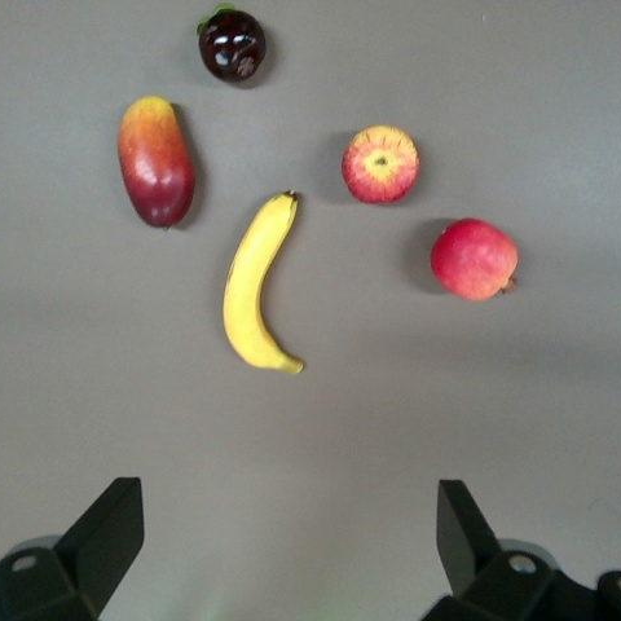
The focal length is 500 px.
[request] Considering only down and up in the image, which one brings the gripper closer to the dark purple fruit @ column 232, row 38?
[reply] up
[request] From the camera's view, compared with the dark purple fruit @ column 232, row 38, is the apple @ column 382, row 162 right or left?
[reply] right
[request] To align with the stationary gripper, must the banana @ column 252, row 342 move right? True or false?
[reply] true
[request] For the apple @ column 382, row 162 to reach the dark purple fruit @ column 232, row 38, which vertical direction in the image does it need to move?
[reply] up
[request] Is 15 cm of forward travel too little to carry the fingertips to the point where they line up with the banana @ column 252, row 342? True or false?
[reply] true
